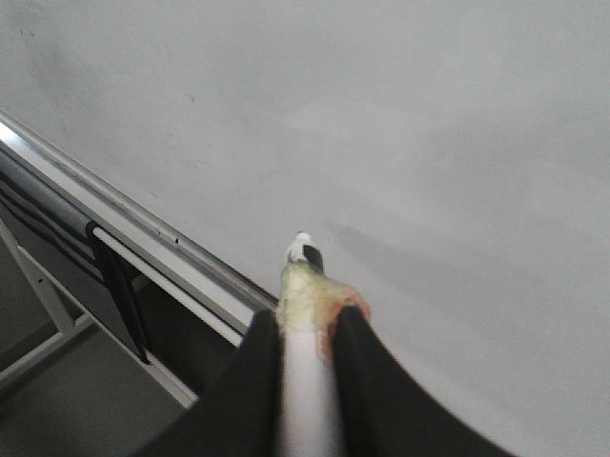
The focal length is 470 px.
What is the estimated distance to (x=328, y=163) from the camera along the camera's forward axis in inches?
8.19

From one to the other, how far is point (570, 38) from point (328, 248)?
0.147 m

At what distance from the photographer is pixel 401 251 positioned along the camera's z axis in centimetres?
20.8

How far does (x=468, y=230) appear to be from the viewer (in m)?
0.178

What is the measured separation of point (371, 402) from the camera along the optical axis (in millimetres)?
74

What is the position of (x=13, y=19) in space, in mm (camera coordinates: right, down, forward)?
(-220, -148, 349)

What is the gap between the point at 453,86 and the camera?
0.152m

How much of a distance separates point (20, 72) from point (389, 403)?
44.3 centimetres

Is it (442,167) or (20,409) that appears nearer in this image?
(442,167)

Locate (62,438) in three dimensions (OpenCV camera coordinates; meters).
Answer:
(-0.569, 0.509, 1.087)

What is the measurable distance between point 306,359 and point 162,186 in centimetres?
26.4

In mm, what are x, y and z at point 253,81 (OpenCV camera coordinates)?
(-25, -62, 211)

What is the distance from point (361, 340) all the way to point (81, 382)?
1.306 m

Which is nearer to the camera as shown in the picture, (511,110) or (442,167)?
(511,110)

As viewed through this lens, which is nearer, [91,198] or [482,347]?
[482,347]

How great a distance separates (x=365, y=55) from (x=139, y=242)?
32.2 cm

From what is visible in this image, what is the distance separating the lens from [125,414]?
1131 mm

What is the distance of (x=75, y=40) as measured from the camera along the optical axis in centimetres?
30.0

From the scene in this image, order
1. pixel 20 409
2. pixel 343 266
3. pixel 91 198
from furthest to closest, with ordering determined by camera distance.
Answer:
pixel 20 409, pixel 91 198, pixel 343 266

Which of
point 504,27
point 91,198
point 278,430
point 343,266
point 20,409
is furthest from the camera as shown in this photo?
point 20,409

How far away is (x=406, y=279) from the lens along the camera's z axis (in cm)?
21.6

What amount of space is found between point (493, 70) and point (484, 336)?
0.115m

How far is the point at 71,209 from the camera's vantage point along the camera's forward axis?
539 mm
